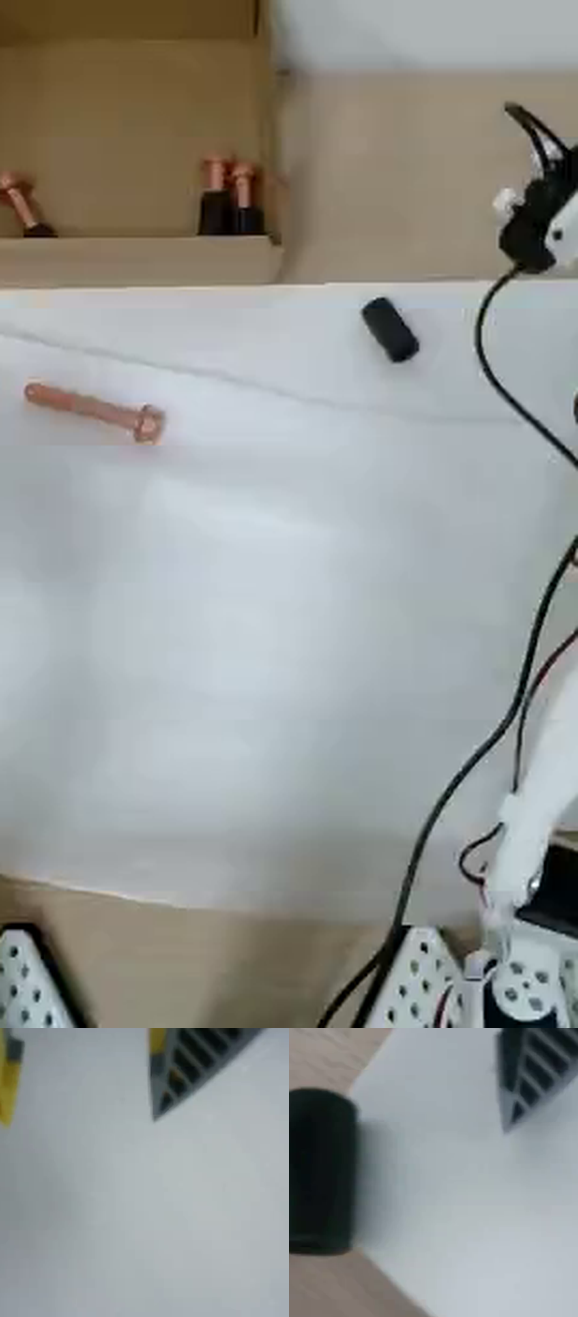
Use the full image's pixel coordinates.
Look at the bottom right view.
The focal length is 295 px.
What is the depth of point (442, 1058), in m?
0.119
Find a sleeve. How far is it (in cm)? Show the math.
Pixel: (312, 1171)
Edges: (307, 1255), (319, 1089)
Size in the image = √((319 − 307)² + (1255 − 1089)²) = 166 px
Physical size ≈ 6.2 cm
Depth = focal length × physical size ÷ size in the image = 295 × 6.2 ÷ 166 = 11.0 cm
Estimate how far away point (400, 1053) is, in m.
0.124
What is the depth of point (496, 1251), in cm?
10.8
